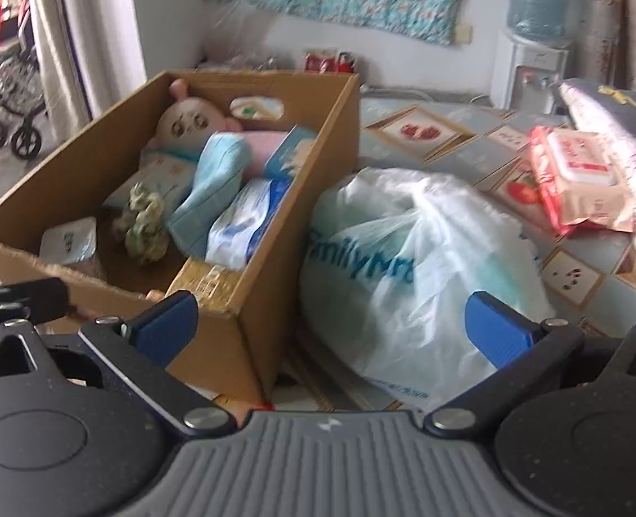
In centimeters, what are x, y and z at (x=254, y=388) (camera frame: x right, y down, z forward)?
(-4.6, 9.6, 29.7)

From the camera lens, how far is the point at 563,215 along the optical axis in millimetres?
441

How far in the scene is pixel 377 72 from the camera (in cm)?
200.4

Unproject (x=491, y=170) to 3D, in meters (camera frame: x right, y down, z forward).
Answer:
(0.254, -0.124, 0.570)

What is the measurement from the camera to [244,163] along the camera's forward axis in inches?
18.71

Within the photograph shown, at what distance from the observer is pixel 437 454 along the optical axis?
5.3 cm

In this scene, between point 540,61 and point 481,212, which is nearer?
point 481,212

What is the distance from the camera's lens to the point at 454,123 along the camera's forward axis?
677mm

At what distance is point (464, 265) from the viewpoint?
0.939 ft

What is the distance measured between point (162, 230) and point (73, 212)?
12.8 cm

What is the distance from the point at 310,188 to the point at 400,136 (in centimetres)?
36.4

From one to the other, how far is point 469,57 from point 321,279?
6.431 ft

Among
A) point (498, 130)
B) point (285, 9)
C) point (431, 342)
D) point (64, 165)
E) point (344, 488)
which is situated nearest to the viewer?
point (344, 488)

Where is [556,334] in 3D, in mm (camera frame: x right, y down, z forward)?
(52, 19, 82)

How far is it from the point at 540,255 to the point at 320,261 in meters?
0.276

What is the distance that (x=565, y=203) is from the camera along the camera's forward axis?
0.443 metres

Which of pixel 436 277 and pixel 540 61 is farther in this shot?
pixel 540 61

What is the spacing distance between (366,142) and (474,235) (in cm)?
38.2

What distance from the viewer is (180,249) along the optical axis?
44.0 centimetres

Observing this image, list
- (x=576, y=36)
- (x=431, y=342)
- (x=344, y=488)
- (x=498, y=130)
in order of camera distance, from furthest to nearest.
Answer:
(x=576, y=36)
(x=498, y=130)
(x=431, y=342)
(x=344, y=488)

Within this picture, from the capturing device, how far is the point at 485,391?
0.217 feet

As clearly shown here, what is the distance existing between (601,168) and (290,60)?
1.905m

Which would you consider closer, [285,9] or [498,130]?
[498,130]
